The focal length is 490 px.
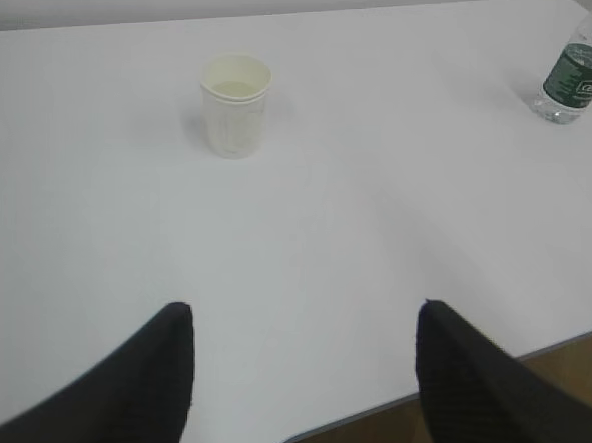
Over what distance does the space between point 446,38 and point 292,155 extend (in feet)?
1.16

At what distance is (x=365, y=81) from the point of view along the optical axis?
623 millimetres

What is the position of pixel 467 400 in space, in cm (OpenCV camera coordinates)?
(3.1, 3.2, 9.1)

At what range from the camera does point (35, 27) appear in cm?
66.0

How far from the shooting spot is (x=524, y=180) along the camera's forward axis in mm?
535

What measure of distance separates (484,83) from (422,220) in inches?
10.91

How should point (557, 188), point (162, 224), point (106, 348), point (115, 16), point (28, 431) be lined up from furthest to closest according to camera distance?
point (115, 16) > point (557, 188) > point (162, 224) > point (106, 348) > point (28, 431)

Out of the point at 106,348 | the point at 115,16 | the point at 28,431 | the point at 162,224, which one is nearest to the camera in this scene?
the point at 28,431

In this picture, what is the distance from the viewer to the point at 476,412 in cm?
8.7

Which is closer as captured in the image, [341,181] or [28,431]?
[28,431]

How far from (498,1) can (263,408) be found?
765 mm

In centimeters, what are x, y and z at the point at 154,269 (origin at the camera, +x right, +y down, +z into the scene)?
(-11.8, 4.0, 41.2)

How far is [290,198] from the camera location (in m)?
0.48

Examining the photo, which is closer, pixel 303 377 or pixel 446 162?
pixel 303 377

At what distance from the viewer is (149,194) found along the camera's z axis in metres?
0.46

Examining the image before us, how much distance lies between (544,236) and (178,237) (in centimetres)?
35.0

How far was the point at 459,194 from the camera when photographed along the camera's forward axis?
0.51 meters

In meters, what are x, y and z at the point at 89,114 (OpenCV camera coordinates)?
(-0.219, -0.114, 0.525)

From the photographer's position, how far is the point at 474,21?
2.487 ft

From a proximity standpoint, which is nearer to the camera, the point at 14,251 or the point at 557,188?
the point at 14,251

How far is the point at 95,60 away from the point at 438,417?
0.60m

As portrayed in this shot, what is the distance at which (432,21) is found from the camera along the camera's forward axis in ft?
2.44

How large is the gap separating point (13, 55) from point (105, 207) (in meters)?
0.27
